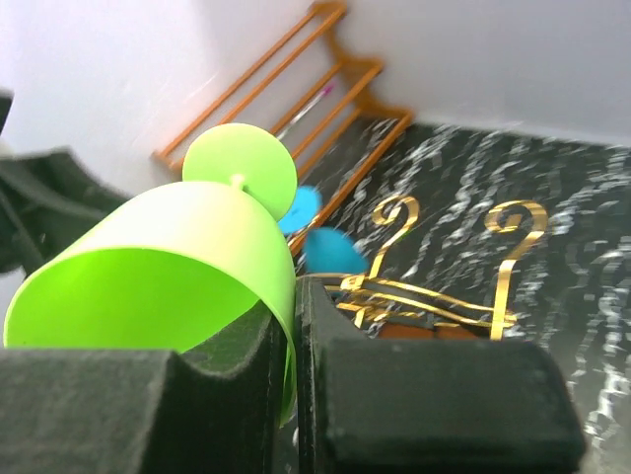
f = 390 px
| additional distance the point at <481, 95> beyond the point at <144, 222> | 659mm |
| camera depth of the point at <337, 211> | 865mm |
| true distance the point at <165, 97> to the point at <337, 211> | 415mm |
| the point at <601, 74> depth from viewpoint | 602mm |
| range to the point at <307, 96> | 918mm |
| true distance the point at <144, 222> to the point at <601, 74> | 746mm |
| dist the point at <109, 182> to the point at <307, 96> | 476mm |
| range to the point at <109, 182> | 711mm |
